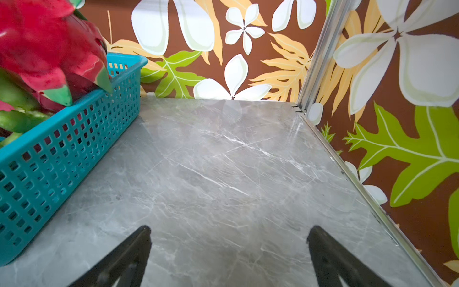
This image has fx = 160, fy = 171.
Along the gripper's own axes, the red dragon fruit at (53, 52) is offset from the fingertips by 16.3 centimetres to the left, 9.2 centimetres up and 10.4 centimetres forward.
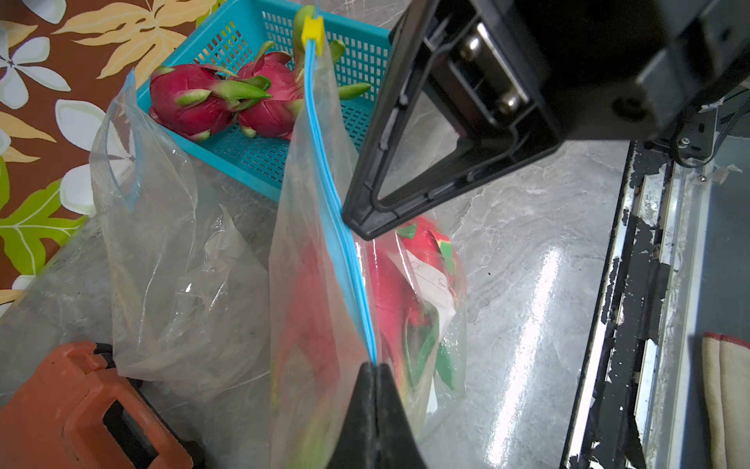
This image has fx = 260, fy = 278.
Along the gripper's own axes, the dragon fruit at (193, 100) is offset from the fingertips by 21.4 centimetres to the left, 7.8 centimetres up and 28.4 centimetres forward.
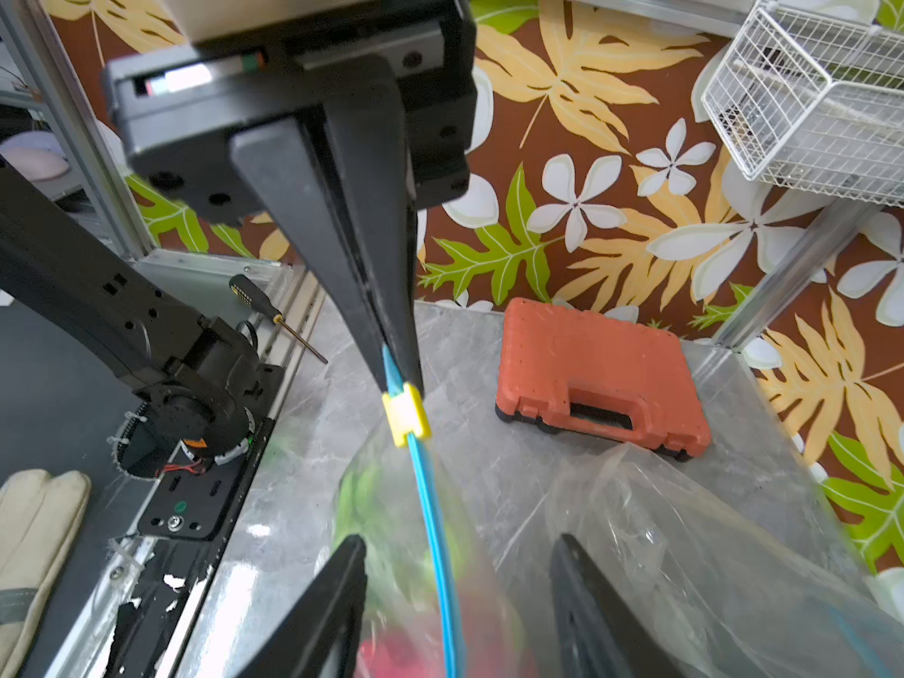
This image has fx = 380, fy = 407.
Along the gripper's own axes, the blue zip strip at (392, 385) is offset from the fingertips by 1.9 centimetres to the left, 3.0 centimetres up and 2.6 centimetres forward.
